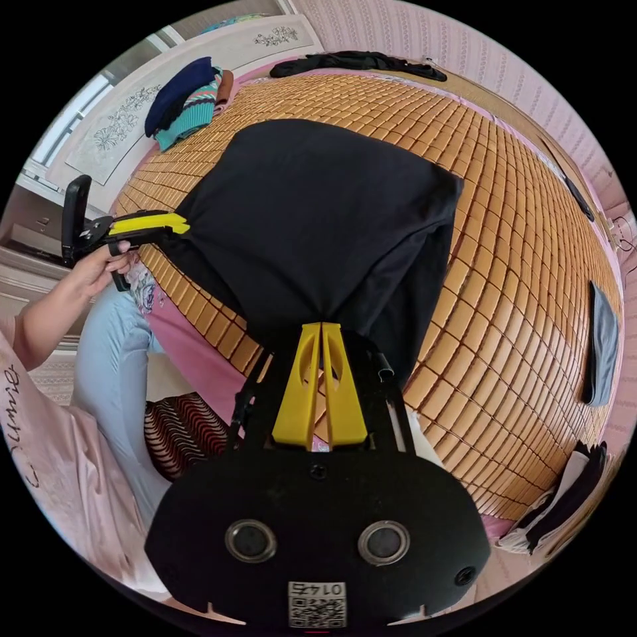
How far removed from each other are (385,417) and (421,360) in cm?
11.9

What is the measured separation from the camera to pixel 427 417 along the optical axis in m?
0.15

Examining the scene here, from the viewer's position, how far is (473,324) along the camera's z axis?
0.15 meters

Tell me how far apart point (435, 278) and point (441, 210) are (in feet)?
0.26

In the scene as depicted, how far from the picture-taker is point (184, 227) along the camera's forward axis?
0.20 m

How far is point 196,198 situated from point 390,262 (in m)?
0.30

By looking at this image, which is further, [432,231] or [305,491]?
[432,231]

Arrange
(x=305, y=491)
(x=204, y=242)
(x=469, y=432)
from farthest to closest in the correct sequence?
1. (x=204, y=242)
2. (x=469, y=432)
3. (x=305, y=491)

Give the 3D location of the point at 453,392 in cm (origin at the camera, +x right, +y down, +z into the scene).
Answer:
(13.4, 6.7, 14.8)

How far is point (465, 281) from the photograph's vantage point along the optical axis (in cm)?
15.5

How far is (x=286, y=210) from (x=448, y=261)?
0.602 ft

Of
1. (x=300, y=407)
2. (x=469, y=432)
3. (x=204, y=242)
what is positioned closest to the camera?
(x=300, y=407)

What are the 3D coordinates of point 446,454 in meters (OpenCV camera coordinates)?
(0.138, 0.139, 0.142)

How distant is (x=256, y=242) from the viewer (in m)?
0.18

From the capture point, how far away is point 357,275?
164 millimetres

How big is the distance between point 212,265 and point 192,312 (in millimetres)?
68

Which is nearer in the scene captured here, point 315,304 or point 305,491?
point 305,491

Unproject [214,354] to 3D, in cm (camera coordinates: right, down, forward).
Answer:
(-12.2, 3.5, 19.9)

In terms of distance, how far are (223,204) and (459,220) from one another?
0.30 m

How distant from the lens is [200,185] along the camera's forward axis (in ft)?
0.72

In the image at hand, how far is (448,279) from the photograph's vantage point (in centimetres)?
15.9

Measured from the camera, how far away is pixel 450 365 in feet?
0.50

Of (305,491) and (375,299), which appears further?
(375,299)
